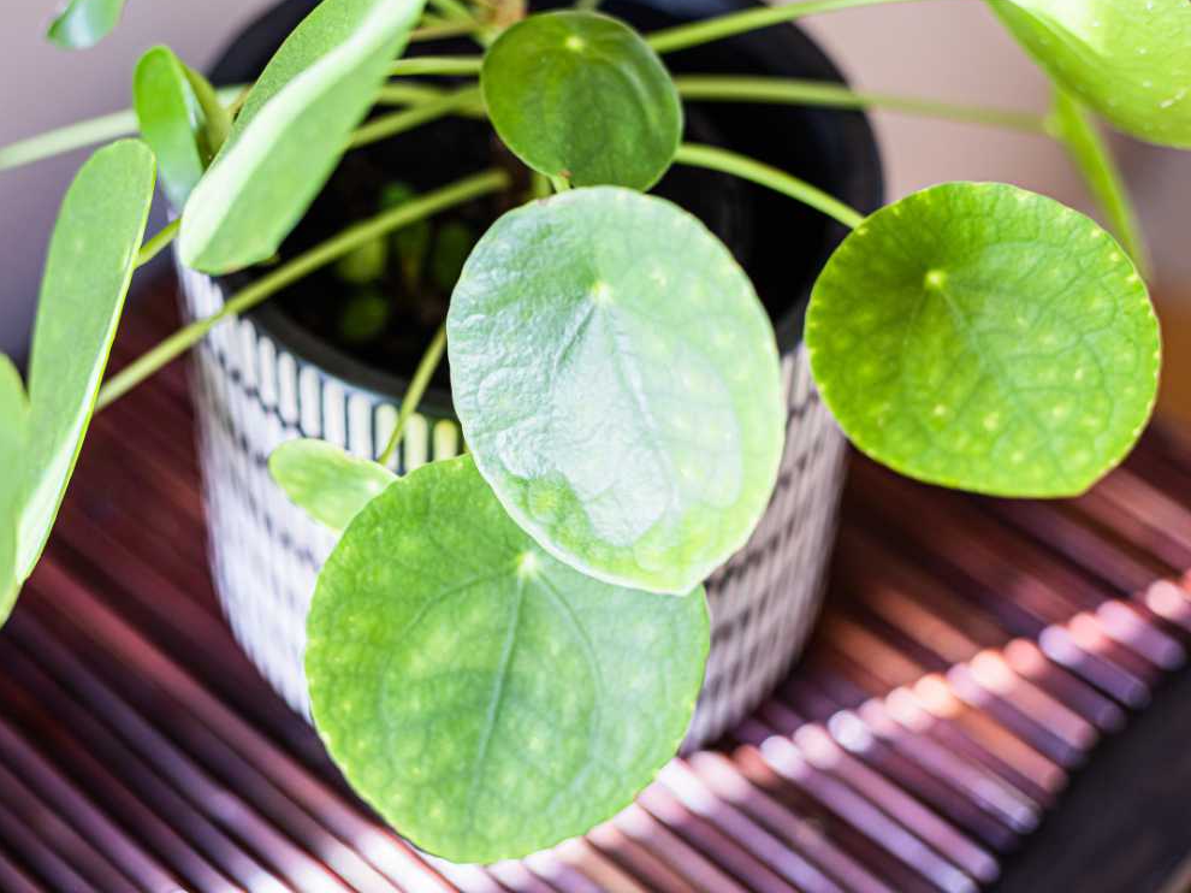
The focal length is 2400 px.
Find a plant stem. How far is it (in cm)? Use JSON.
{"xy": [297, 272], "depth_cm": 46.3}
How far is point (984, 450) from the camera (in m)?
0.410
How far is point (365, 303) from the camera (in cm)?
52.1
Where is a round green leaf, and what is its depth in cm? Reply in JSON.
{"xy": [490, 674], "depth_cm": 40.7}
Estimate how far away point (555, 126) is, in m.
0.412
